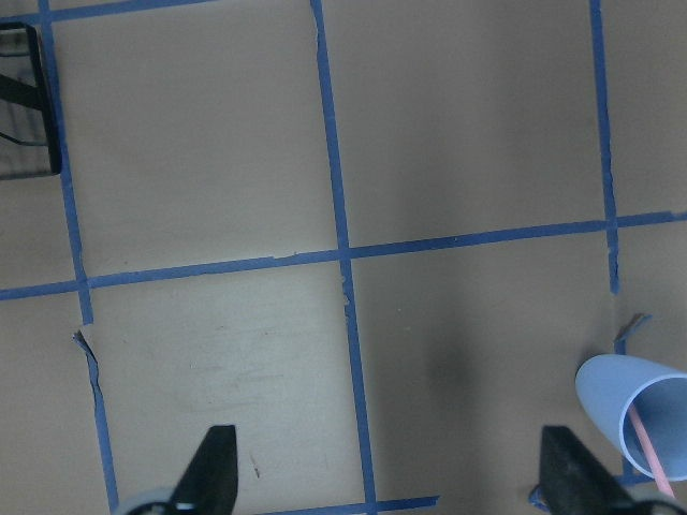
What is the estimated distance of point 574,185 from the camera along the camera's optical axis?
44.5 centimetres

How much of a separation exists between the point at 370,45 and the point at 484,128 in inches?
4.89

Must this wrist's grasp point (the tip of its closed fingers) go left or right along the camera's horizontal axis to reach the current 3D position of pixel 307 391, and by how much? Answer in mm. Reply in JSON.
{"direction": "left", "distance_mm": 48}

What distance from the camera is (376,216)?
1.473 ft

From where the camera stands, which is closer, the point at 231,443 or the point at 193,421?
the point at 231,443

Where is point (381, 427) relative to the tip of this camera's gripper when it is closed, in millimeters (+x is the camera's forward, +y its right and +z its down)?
(301, 20, 98)

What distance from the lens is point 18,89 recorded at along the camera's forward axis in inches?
16.13

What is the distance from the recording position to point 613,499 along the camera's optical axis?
110mm

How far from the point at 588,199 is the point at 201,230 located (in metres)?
0.350

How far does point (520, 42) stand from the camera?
437 mm

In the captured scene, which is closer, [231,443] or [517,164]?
[231,443]

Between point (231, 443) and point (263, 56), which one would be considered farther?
point (263, 56)

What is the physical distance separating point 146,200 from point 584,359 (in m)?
0.424

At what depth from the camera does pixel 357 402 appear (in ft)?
1.509

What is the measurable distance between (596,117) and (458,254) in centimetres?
17.1

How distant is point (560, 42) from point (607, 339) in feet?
0.883

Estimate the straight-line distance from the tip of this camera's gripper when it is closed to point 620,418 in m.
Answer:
0.270

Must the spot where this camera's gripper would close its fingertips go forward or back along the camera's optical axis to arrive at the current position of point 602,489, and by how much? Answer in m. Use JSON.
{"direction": "back", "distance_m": 0.049}

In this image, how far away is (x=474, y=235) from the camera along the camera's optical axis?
17.68 inches

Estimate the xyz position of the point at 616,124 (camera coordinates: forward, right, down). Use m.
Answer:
(0.441, 0.240, -0.119)

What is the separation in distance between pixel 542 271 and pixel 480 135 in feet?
0.443

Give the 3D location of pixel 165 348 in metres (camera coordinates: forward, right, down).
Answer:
(0.459, -0.166, 0.082)

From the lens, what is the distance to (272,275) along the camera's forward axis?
453 mm

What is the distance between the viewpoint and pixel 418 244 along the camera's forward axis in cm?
45.0

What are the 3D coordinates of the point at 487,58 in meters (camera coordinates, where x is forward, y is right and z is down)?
(0.438, 0.125, -0.177)
